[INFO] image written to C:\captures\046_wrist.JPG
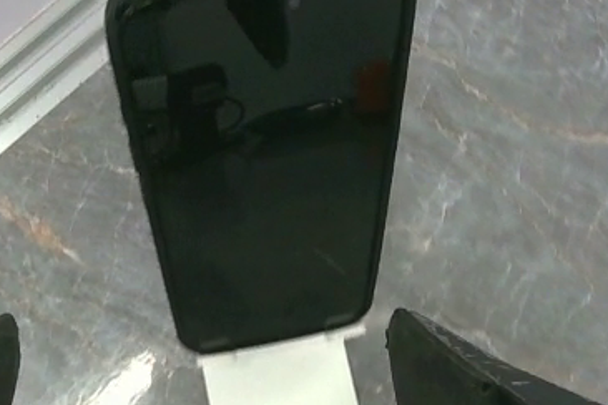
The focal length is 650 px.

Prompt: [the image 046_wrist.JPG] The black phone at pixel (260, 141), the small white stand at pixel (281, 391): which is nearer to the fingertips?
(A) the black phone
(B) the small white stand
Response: A

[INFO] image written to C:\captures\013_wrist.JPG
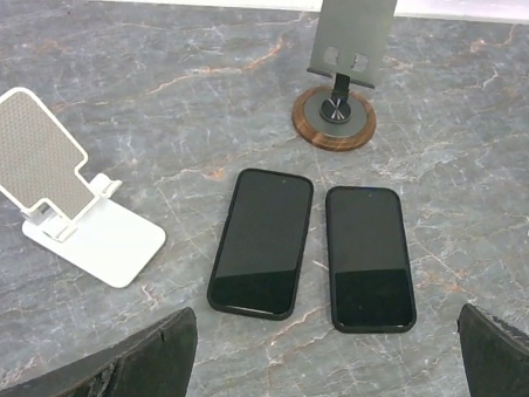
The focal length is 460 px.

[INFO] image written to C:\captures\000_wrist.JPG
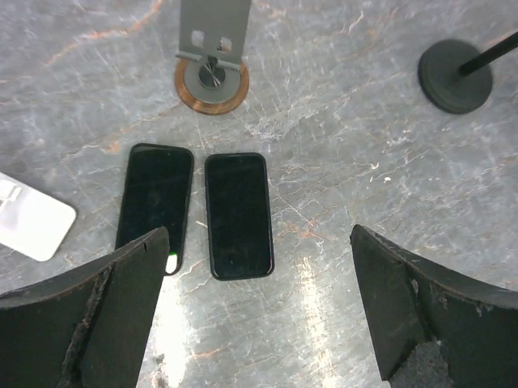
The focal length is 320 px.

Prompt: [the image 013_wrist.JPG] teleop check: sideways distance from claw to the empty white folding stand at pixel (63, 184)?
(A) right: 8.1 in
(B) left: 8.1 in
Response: B

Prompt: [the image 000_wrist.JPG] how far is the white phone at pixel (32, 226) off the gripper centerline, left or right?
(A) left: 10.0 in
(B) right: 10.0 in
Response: A

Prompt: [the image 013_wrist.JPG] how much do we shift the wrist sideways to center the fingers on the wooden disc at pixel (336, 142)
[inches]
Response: Right: 0.2 in

